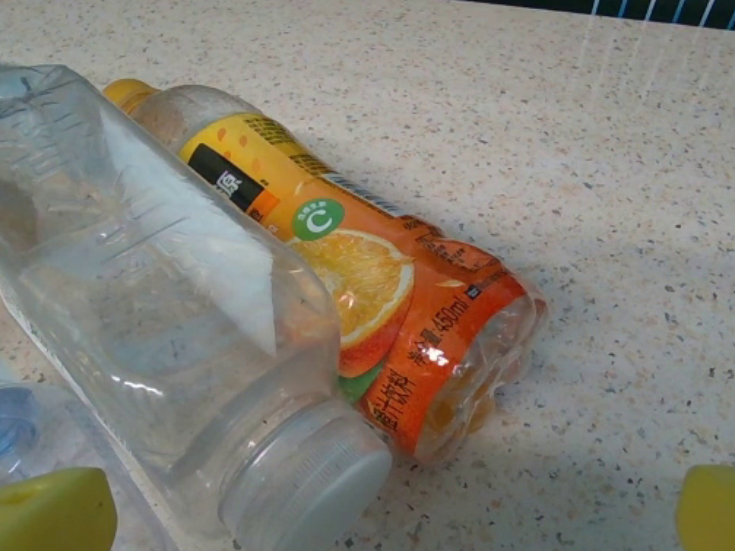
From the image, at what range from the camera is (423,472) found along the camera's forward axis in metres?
0.18

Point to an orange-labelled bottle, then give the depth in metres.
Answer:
(368,285), 0.152 metres

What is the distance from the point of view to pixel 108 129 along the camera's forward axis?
0.17 m

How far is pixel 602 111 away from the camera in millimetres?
310

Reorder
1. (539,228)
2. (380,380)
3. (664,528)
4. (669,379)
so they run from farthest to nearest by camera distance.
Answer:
(539,228) > (669,379) > (664,528) > (380,380)

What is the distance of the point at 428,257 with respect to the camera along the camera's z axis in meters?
0.15

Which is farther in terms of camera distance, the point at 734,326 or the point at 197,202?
the point at 734,326

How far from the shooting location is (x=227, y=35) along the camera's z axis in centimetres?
37.0

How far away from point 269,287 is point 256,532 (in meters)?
0.05

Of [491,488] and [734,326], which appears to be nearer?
[491,488]

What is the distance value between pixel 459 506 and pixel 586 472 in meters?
0.04

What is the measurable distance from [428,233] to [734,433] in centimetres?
12.6

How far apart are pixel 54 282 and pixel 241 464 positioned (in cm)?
6.3

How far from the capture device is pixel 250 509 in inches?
4.84

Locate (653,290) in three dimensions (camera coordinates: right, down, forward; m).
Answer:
(0.116, 0.006, 0.228)

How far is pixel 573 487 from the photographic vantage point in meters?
0.18

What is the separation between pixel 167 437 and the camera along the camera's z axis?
119 mm

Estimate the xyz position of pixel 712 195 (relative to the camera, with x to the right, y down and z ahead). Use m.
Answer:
(0.163, -0.038, 0.264)

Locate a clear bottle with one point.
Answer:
(135, 269)
